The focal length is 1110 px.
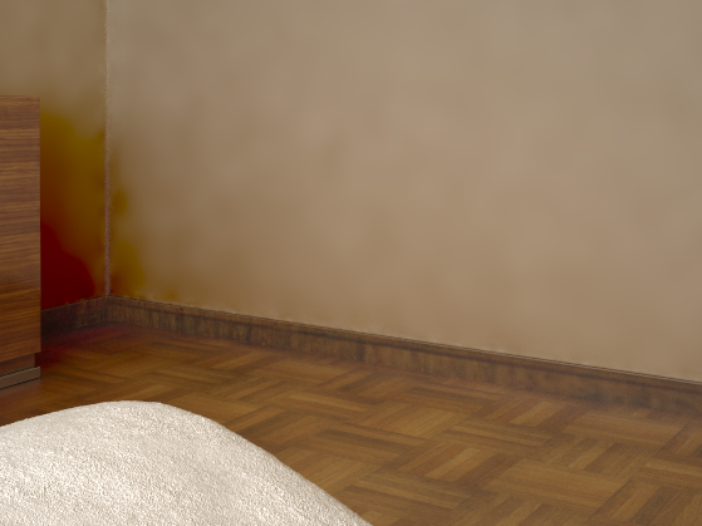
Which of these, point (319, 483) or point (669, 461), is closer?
point (319, 483)

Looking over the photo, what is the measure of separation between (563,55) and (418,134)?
538 millimetres

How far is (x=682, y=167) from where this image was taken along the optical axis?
3229 mm

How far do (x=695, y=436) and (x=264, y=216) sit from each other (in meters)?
1.60

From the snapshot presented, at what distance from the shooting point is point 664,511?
2.58m

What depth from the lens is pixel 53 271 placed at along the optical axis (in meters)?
4.12

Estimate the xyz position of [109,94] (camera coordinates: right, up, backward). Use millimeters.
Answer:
(-947, 657, -4265)

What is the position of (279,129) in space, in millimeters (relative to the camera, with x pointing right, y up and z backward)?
(-251, 468, -3890)

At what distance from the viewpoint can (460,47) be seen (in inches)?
138

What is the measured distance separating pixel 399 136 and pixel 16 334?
138 centimetres

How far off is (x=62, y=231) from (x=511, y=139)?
1.74 m

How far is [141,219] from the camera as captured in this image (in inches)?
168

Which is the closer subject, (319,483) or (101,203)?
(319,483)

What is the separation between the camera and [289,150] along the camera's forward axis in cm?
388

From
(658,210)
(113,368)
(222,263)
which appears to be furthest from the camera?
(222,263)

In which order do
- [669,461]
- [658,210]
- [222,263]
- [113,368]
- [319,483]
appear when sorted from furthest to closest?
[222,263] → [113,368] → [658,210] → [669,461] → [319,483]

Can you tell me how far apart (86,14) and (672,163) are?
87.4 inches

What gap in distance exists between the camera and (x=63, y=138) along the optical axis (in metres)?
4.09

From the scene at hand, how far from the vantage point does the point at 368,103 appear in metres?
3.70

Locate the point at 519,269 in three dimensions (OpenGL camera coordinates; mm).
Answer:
(516, -14, -3517)

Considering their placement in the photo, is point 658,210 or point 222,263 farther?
point 222,263

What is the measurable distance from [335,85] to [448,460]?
1425 millimetres

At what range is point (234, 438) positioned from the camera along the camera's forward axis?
141 cm
